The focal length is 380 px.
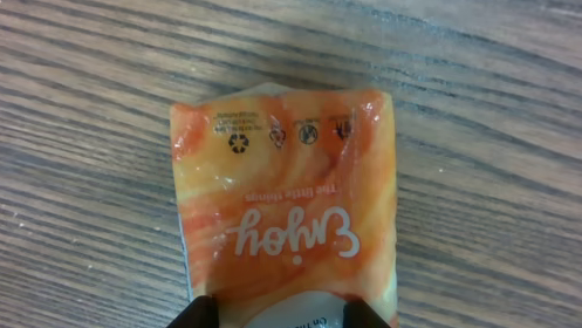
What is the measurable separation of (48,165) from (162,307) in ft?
0.19

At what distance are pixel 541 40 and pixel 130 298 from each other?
14.5cm

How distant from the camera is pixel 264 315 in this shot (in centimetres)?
8.9

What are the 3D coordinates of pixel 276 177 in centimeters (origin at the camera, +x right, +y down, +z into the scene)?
(-0.3, 0.3, 8.9)

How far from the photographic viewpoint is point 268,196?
8.9 centimetres

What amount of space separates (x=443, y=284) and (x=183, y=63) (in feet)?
0.33

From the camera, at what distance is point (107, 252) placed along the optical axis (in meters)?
0.12

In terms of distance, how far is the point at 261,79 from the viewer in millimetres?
110

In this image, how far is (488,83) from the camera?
10.6 cm

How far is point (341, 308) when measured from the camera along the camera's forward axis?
0.09 meters

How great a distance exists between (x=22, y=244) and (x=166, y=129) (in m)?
0.07

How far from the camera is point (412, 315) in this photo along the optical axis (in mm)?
117

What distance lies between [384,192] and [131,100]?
7.8 cm

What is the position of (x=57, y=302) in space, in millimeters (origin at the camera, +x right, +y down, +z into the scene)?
(-80, 48, 126)

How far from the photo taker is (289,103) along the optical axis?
3.50 inches

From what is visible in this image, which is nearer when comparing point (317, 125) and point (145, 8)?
point (317, 125)

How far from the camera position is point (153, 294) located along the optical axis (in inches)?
4.84

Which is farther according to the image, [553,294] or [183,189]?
[553,294]

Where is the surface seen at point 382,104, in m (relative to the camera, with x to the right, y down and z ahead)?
(0.021, -0.014, 0.089)

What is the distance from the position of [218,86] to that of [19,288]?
3.91 inches

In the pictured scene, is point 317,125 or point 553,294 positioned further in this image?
point 553,294
